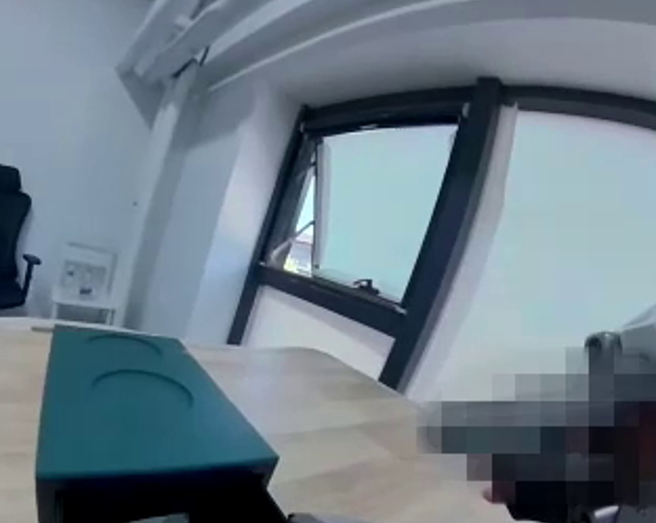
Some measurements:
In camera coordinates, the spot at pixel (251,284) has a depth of 166.7 centimetres.
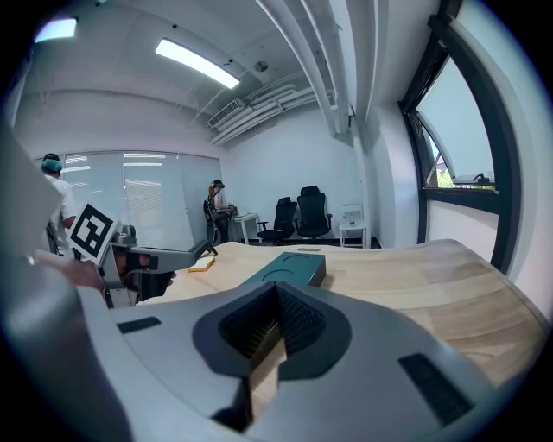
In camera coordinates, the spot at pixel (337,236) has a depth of 238.7 centimetres.
